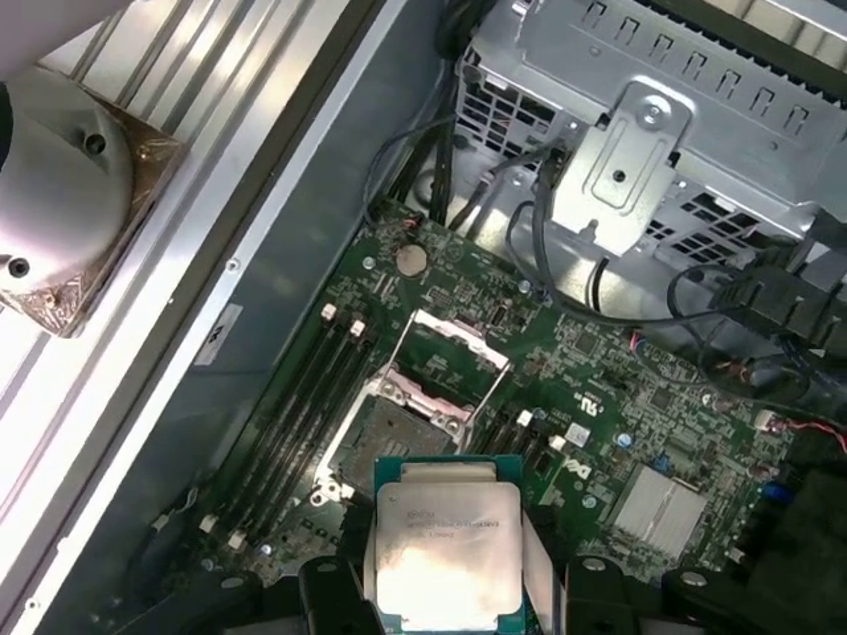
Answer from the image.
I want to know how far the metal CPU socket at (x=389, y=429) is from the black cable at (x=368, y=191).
148 mm
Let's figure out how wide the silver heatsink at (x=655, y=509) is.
48 mm
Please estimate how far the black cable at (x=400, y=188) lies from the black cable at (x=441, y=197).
29 mm
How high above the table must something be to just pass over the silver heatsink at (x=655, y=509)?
25 mm
